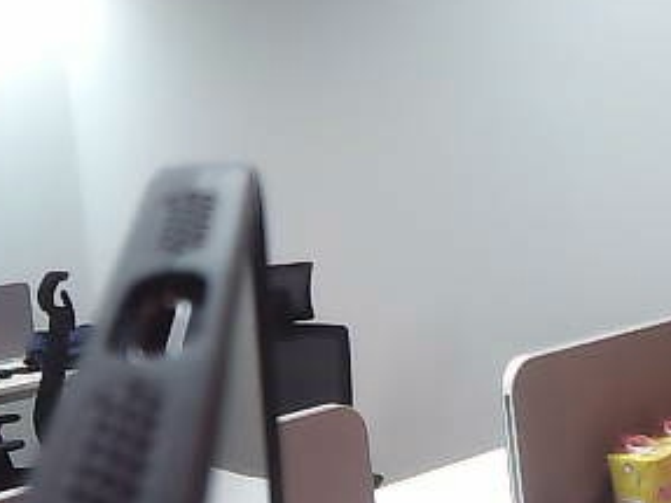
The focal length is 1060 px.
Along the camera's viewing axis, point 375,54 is 3.37 meters out.
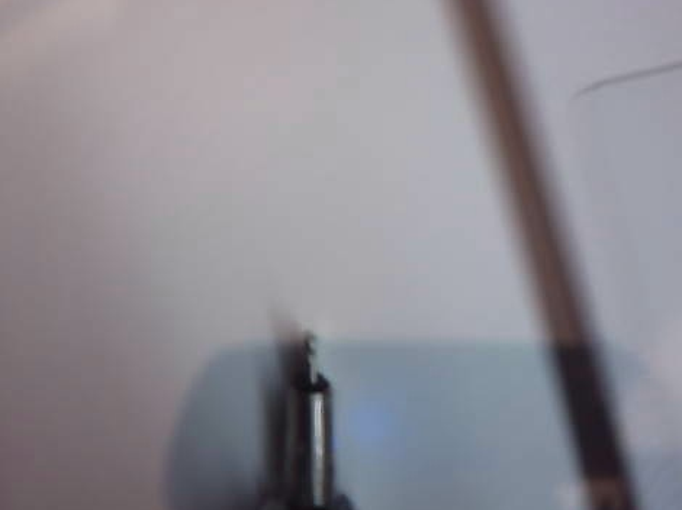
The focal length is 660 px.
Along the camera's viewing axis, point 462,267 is 0.10 meters out.
